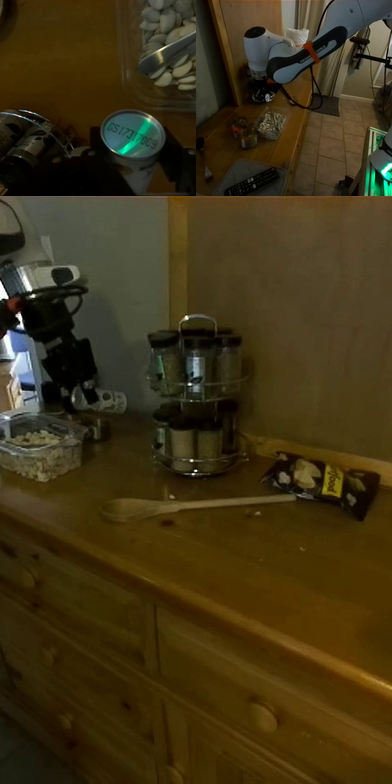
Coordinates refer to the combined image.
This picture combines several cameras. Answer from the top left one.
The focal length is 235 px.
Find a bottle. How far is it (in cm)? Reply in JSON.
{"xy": [132, 134], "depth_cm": 14.3}
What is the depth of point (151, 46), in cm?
20.4
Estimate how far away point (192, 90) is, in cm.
21.2
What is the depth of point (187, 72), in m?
0.20
